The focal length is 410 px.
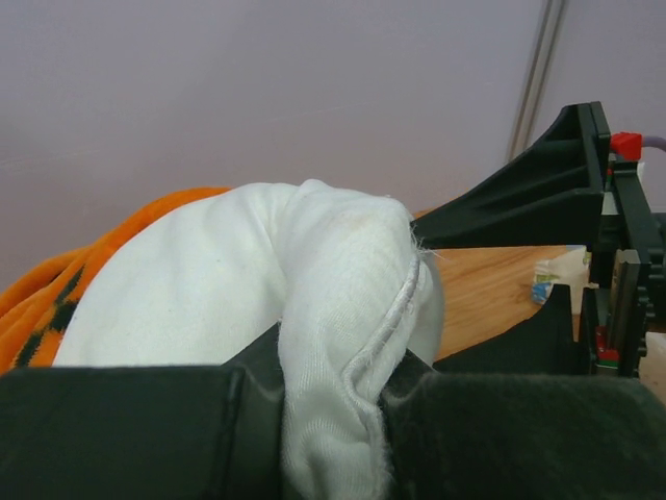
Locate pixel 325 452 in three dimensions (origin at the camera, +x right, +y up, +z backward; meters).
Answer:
(-0.002, -0.034, -0.069)

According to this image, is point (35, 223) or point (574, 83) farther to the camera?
point (574, 83)

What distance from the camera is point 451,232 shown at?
16.6cm

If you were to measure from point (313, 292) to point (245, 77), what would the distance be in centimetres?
53.0

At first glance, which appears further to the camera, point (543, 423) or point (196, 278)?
point (196, 278)

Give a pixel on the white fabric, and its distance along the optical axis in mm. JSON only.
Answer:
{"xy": [333, 314], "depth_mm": 84}

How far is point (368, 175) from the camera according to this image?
0.721 m

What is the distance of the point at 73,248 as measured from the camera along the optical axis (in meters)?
0.561

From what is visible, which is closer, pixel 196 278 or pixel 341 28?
pixel 196 278

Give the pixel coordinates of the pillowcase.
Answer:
(42, 302)

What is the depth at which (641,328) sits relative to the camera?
158 millimetres

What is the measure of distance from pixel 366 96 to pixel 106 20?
0.357m

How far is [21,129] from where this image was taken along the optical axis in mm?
466

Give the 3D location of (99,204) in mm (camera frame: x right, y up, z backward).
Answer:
(-326, 67, -547)

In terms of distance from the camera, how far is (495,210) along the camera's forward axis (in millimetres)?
174

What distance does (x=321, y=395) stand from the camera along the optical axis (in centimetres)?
7.2

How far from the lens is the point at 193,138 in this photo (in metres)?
0.556

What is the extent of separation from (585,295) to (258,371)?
19.2 centimetres

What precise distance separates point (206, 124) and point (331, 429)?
556mm
